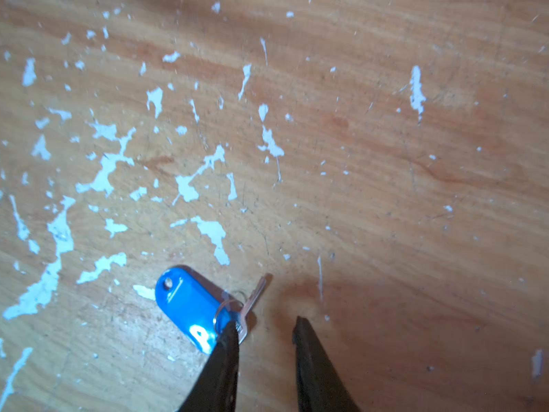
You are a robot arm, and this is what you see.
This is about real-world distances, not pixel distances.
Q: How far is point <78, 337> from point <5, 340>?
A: Approx. 4.4 centimeters.
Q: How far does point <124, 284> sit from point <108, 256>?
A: Approx. 1.8 centimeters.
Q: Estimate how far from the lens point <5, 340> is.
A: Approx. 12.6 centimeters.
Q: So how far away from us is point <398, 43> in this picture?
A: Approx. 14.2 centimeters.
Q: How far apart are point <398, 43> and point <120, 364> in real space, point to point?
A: Approx. 23.5 centimeters.
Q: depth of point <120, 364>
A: Approx. 12.2 centimeters.
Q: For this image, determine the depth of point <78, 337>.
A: Approx. 12.5 centimeters.
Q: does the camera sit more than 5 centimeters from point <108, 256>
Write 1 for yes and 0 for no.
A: 1
